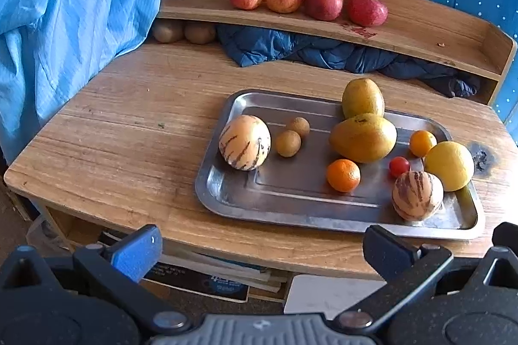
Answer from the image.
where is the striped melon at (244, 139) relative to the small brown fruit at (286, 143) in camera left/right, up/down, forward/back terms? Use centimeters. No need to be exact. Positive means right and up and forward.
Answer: -4, 0, -4
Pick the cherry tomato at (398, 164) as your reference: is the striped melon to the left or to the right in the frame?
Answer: left
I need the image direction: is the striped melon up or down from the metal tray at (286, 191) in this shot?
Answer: up
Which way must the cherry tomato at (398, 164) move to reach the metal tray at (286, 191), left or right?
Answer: left
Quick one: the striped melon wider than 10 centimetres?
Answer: no
